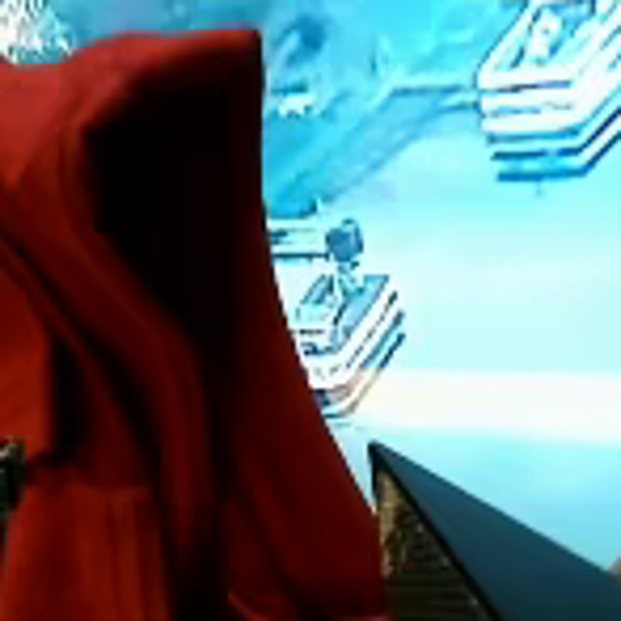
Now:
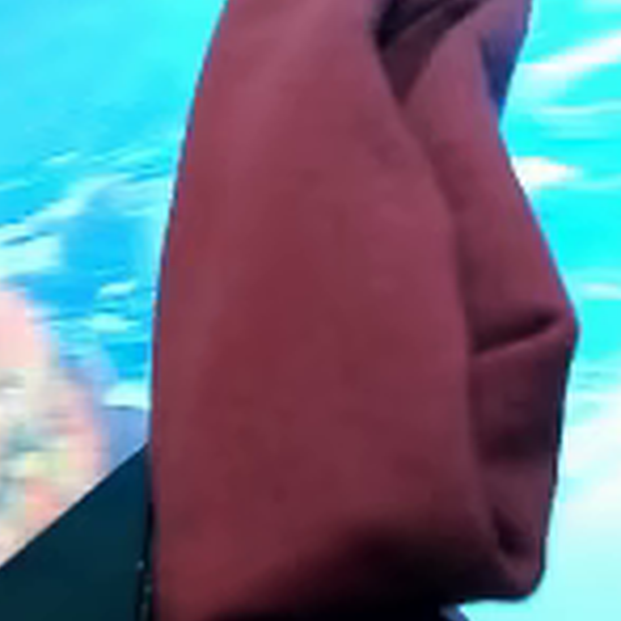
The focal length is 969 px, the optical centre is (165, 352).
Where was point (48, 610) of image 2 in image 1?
on the gripper
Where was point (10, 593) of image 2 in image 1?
on the gripper
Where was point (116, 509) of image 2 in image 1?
on the gripper
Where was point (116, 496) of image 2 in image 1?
on the gripper
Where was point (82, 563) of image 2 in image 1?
on the gripper
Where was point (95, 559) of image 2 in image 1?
on the gripper
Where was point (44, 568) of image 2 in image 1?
on the gripper
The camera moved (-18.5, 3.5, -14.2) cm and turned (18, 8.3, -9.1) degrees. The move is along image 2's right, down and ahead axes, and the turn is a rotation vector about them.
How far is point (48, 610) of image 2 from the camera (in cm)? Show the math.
In image 1: it moves with the camera, so can't triangulate
Estimated depth: about 10.6 cm
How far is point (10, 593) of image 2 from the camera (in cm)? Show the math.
In image 1: it moves with the camera, so can't triangulate
Estimated depth: about 11.2 cm
